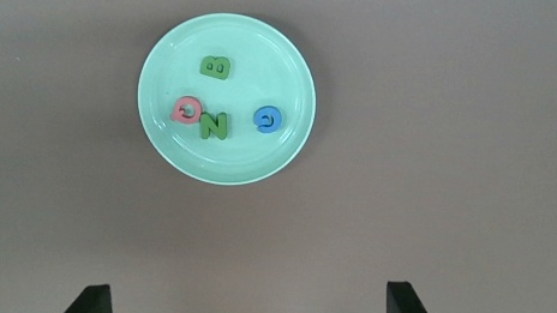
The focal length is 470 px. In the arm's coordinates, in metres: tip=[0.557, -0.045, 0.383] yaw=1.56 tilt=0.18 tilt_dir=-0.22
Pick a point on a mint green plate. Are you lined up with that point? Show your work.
Mint green plate: pixel (268, 71)
Spot straight below the gripper: (279, 77)
Error right in the picture: about -0.012 m
Error up in the picture: about 0.008 m
Picture right, in the arm's axes = (cos(yaw), sin(yaw)) = (cos(1.56), sin(1.56)) = (0.011, 1.000)
Picture up, in the arm's axes = (-sin(yaw), cos(yaw)) = (-1.000, 0.011)
Move = error right * picture right + error up * picture up = -0.012 * (0.011, 1.000) + 0.008 * (-1.000, 0.011) = (-0.008, -0.012) m
Target = tip + move = (0.557, -0.045) + (-0.008, -0.012) = (0.549, -0.057) m
Length of the move = sqrt((-0.008)^2 + (-0.012)^2) = 0.014 m
Lined up (within 0.02 m)? 0.014 < 0.02, so yes
